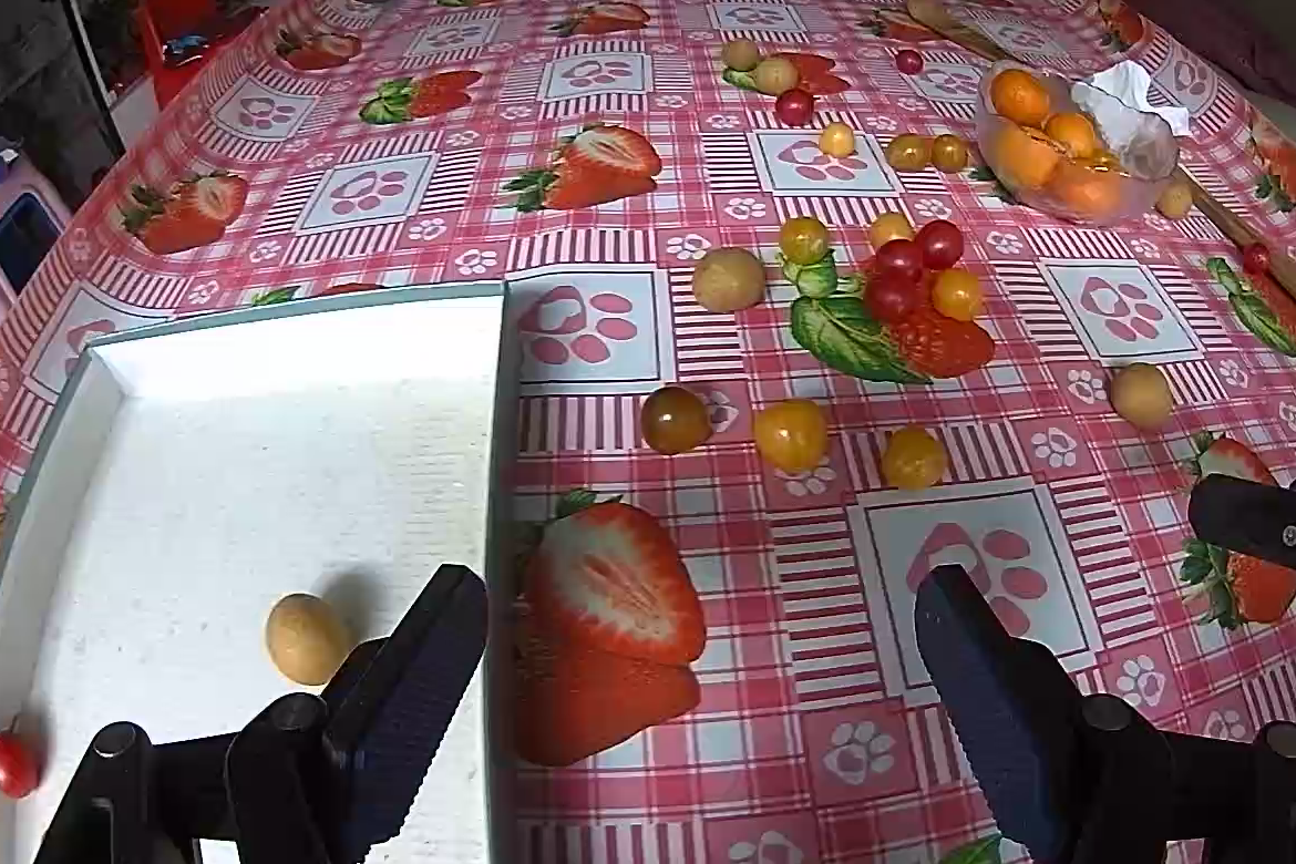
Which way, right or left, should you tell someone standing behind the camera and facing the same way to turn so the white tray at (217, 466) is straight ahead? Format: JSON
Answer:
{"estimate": "left"}
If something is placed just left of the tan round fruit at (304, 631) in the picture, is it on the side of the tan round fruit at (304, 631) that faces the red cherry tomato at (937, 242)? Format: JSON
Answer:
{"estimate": "no"}
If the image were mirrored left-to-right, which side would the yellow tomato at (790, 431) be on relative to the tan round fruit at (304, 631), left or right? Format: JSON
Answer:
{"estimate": "left"}
